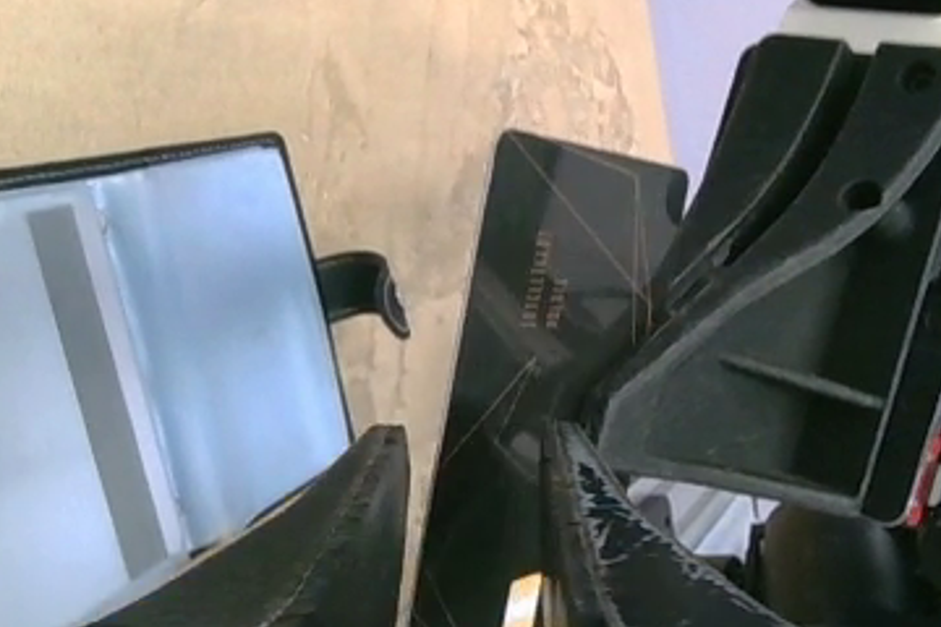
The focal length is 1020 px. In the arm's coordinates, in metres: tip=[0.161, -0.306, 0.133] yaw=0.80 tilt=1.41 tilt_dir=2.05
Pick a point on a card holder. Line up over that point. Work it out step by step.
Card holder: pixel (163, 252)
Where the gripper would land: (449, 448)
Error right in the picture ≈ 0.039 m (measured parallel to the ground, though from here the point appears left of the landing spot)
Error up in the picture ≈ 0.066 m
Picture right, in the arm's axes = (cos(yaw), sin(yaw)) = (cos(0.80), sin(0.80)) = (0.697, 0.717)
Picture up, in the arm's axes = (-sin(yaw), cos(yaw)) = (-0.717, 0.697)
Move = error right × picture right + error up × picture up = 0.039 × (0.697, 0.717) + 0.066 × (-0.717, 0.697) = (-0.020, 0.074) m
Target = tip + move = (0.161, -0.306) + (-0.020, 0.074) = (0.141, -0.232) m
Distance to move = √((-0.020)² + 0.074²) = 0.077 m
Lined up to begin with (within 0.02 m)? 0.077 ≥ 0.02, so no
